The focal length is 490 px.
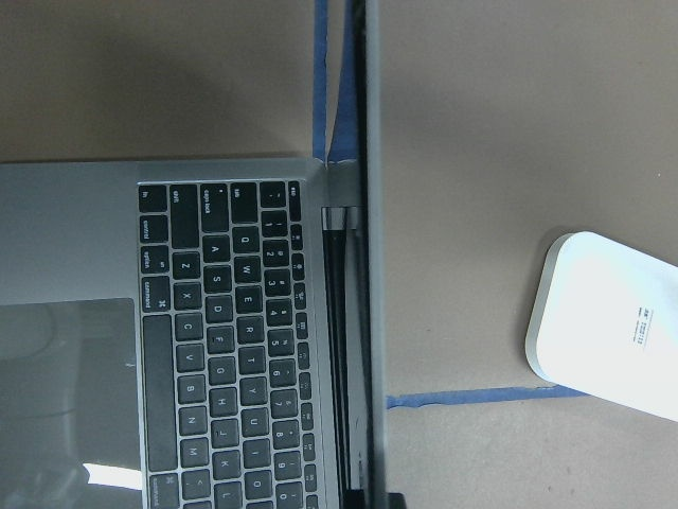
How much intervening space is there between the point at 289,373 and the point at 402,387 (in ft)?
0.28

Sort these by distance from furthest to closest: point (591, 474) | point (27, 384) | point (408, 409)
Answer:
point (591, 474) → point (408, 409) → point (27, 384)

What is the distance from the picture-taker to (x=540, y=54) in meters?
0.40

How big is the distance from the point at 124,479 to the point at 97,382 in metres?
0.06

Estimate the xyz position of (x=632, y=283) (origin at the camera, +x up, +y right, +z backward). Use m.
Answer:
(-0.021, 0.235, -0.393)

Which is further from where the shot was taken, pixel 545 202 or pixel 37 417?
pixel 545 202

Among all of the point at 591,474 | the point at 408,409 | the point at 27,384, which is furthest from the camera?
the point at 591,474

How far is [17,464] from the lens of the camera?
290mm

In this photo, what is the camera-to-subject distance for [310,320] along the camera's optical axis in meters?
0.34

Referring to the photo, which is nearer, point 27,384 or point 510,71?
point 27,384

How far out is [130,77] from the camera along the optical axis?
32.3 cm

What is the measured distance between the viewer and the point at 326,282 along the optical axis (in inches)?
13.48

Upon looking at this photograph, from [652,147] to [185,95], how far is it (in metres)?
0.39

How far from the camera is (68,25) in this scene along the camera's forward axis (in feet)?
1.03

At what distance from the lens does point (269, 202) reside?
0.34m

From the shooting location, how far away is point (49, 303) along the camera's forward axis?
30.0cm

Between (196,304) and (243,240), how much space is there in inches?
2.05

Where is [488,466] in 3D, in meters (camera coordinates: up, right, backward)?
(-0.157, 0.112, -0.370)

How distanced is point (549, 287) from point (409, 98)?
0.18m

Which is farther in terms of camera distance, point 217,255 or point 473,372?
point 473,372

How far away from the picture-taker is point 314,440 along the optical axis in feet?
1.09

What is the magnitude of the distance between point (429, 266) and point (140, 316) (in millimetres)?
204

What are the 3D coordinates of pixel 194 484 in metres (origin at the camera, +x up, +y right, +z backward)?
(-0.144, -0.092, -0.313)
